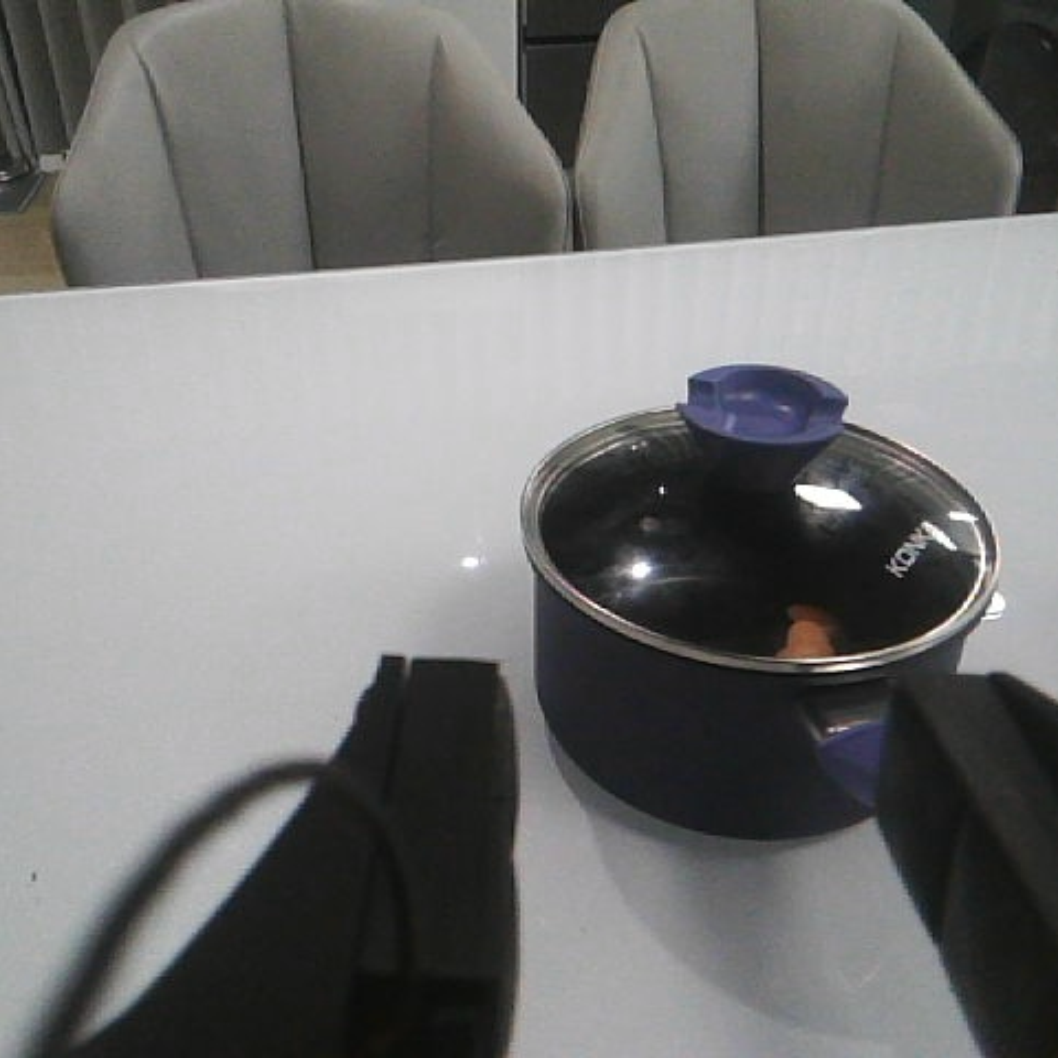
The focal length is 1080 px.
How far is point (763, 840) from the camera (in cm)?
37.4
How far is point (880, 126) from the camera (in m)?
1.190
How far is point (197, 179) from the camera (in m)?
1.072
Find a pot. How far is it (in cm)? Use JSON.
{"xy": [686, 682], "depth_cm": 33.7}
